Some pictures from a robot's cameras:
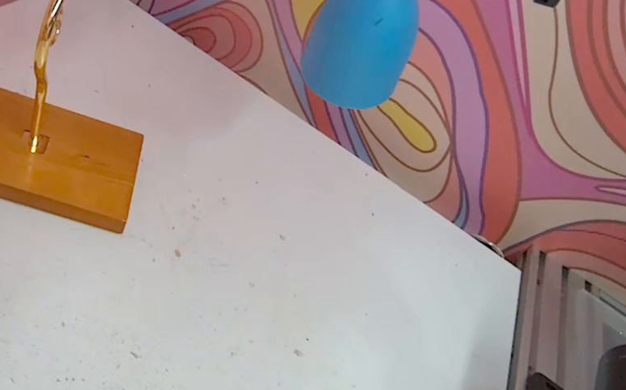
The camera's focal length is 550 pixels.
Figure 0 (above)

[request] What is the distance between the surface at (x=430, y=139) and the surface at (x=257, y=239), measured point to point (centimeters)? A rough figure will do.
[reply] 31
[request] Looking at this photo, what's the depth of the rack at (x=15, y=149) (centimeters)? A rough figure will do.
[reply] 47
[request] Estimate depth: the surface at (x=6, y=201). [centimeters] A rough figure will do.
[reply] 45
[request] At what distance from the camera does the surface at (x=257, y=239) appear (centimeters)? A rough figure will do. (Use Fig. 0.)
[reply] 58
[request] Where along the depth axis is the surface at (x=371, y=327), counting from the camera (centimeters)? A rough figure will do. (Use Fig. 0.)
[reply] 58
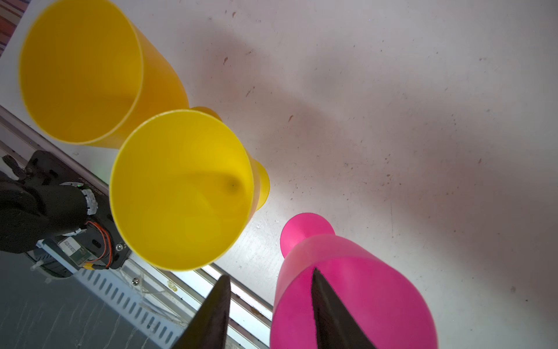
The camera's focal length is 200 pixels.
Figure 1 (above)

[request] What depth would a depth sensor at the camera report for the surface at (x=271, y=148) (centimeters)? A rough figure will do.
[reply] 27
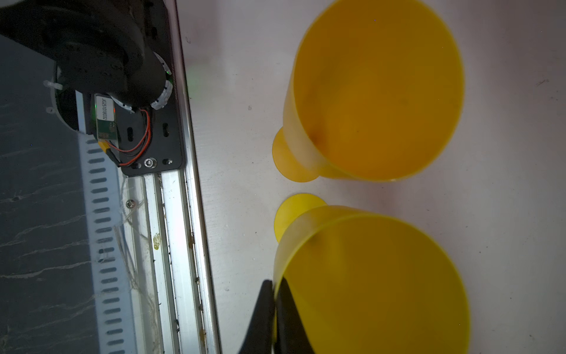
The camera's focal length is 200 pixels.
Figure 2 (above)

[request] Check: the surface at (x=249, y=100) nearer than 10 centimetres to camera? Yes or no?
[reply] no
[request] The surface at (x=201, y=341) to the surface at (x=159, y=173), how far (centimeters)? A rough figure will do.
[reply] 19
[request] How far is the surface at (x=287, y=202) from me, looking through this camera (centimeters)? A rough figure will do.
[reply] 25
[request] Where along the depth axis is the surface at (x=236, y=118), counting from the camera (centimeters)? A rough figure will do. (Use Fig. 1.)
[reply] 28
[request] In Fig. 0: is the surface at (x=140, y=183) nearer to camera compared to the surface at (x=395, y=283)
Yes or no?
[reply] yes
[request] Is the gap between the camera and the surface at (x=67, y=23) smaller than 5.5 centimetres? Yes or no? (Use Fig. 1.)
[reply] no
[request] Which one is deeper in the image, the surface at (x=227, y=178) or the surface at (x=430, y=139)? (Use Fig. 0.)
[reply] surface at (x=430, y=139)
